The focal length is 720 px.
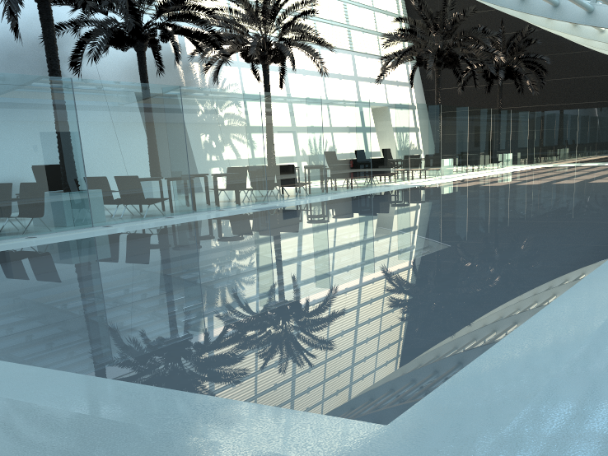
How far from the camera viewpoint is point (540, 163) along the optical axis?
127 ft

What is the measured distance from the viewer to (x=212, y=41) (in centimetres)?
2168

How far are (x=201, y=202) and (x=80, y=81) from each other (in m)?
3.79

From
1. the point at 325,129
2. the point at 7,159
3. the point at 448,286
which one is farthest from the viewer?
the point at 325,129

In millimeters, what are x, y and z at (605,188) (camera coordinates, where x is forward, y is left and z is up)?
(19287, -7997, 1067)

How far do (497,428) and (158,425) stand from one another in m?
1.63

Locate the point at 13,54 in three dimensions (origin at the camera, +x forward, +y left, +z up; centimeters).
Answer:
(2099, 770, 446)

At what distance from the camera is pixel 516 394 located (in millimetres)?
3594

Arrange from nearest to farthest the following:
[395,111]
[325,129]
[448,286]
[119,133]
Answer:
[448,286] < [119,133] < [325,129] < [395,111]

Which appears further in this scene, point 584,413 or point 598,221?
point 598,221

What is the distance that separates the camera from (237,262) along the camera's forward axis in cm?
898

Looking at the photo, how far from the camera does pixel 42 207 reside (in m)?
13.3

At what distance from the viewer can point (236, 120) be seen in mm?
17922

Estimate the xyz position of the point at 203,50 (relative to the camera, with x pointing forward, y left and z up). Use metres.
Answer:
(23.08, 2.96, 5.12)

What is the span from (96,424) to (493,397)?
2.00 metres

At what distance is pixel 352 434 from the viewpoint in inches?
127

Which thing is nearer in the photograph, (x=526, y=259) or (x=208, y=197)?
(x=526, y=259)

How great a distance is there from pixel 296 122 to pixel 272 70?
11.5 metres

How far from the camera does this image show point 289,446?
10.1 feet

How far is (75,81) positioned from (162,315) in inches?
356

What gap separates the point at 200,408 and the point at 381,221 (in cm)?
973

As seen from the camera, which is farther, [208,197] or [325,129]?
[325,129]

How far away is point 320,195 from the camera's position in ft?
68.9
